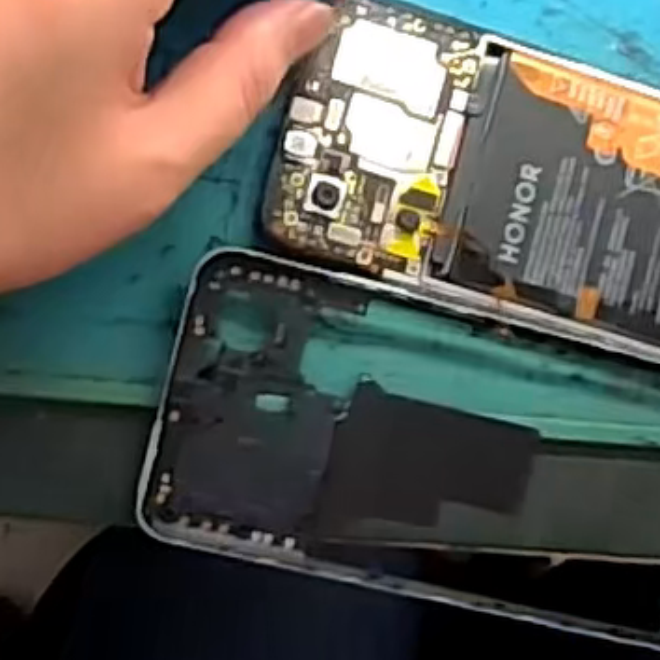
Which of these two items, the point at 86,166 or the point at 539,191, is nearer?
the point at 86,166

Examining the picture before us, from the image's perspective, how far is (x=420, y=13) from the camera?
29.5 cm

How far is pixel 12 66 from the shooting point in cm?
21.4

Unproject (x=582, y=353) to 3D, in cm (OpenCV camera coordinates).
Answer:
(7.0, 0.6, 29.9)

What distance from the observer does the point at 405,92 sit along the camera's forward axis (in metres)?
0.291

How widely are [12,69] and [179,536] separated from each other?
12.4 centimetres

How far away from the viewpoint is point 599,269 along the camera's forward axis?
11.54 inches

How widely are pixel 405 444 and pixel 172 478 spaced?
0.062 meters

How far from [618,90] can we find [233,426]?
5.46 inches

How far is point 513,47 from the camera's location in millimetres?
295

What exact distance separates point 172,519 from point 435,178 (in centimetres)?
11.3

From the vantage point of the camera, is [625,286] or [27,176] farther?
[625,286]

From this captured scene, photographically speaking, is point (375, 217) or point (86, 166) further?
point (375, 217)

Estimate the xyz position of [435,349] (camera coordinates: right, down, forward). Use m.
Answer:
(0.029, 0.005, 0.296)

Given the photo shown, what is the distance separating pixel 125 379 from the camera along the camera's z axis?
0.926 ft

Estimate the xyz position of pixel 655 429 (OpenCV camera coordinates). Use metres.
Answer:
(0.091, 0.028, 0.302)

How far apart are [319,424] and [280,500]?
0.023 m

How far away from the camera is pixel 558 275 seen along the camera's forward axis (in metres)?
0.291

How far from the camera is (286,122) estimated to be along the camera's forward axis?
0.287 meters

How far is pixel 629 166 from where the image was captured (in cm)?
29.7

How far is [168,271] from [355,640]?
270mm
